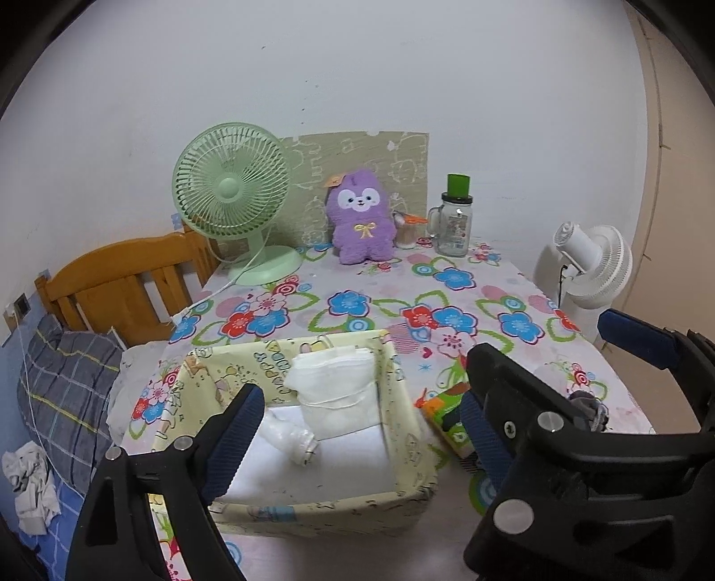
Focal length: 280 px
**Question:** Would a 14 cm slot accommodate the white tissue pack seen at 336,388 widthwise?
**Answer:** yes

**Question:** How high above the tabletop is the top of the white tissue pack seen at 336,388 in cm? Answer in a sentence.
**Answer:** Its top is 9.1 cm up.

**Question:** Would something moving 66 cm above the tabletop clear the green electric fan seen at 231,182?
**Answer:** yes

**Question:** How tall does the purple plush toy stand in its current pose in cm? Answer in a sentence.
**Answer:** Its top is 17.0 cm up.

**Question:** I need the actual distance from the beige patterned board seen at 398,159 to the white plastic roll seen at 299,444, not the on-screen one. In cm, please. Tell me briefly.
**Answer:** 64.0 cm or so.

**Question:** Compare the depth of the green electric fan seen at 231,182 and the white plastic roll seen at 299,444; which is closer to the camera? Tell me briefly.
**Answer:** The white plastic roll, I think.

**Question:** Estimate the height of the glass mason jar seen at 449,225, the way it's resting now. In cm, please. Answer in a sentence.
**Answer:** I'd say 14.0 cm.

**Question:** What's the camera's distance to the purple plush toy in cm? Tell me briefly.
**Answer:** Roughly 55.7 cm from the viewpoint.

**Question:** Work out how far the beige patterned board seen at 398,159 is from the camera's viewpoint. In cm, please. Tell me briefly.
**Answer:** Roughly 60.0 cm from the viewpoint.

